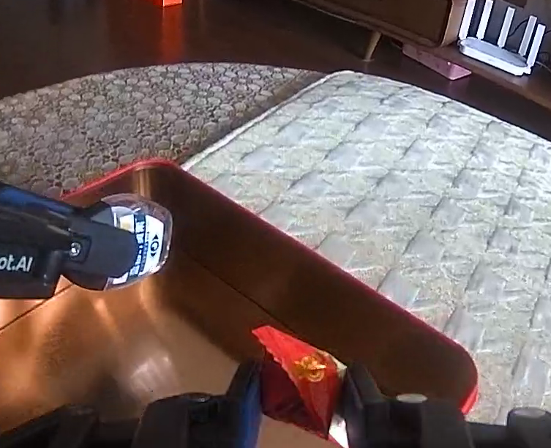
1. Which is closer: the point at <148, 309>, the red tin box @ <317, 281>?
the red tin box @ <317, 281>
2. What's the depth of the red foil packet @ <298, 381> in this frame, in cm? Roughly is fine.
12 cm
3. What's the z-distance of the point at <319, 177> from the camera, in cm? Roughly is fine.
37 cm
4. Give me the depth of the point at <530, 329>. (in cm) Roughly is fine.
28 cm
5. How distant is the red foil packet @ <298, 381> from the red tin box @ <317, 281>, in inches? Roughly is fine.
4 in
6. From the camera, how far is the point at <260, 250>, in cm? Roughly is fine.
24 cm
